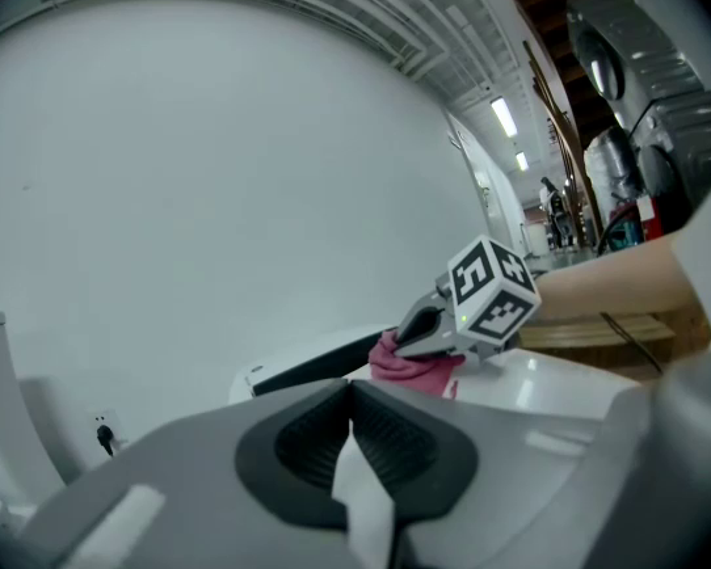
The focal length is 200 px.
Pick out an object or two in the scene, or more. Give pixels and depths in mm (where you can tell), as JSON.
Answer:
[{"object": "cloth", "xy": [415, 363], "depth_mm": 247}, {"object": "lid", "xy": [551, 387]}]

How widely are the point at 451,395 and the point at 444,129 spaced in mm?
2289

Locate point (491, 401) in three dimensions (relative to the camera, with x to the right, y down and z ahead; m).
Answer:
(0.154, 0.133, 0.182)

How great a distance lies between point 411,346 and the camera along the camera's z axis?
25.4cm

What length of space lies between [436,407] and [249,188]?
0.59m

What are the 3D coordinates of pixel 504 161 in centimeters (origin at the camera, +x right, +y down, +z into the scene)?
(355.6, -287.1, 361.5)

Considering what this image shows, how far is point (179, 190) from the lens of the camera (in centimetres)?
35.7

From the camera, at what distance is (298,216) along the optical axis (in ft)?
1.77

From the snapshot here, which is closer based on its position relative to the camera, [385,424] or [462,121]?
[385,424]

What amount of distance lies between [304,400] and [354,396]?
0.03 meters

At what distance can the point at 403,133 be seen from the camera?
1025 millimetres

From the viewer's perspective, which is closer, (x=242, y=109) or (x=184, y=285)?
(x=184, y=285)

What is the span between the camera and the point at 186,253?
36.3 centimetres

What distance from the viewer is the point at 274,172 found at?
51.1cm

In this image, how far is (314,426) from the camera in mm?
71

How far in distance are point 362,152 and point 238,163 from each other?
52.5cm

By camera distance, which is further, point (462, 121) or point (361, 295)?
point (462, 121)

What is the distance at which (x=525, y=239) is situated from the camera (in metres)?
3.44
